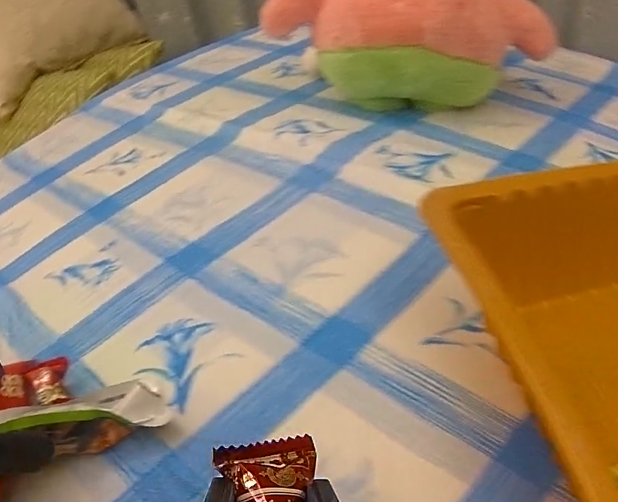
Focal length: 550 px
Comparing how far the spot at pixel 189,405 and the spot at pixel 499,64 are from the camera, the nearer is the spot at pixel 189,405.
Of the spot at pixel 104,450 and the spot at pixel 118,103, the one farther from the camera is the spot at pixel 118,103.
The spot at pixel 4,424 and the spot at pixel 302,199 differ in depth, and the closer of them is the spot at pixel 4,424.
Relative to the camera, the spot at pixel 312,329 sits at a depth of 293 millimetres.
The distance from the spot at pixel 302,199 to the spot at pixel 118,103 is 323 millimetres.
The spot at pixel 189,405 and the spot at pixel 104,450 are 48 millimetres apart.
